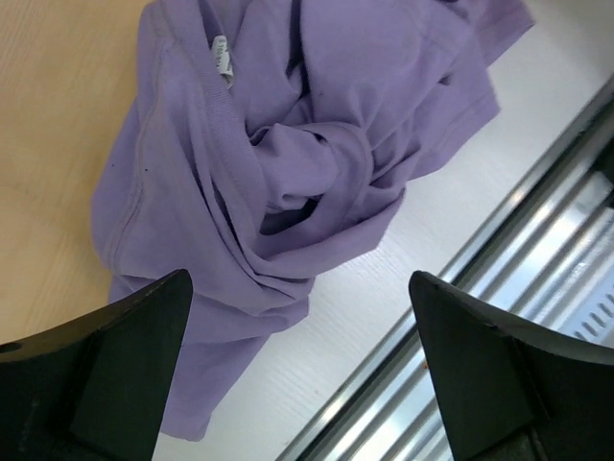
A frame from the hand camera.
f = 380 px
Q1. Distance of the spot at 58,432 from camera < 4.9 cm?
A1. no

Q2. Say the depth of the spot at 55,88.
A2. 26.6 cm.

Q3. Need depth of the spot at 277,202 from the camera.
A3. It's 20.3 cm away.

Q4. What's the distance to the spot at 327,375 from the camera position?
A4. About 30.4 cm.

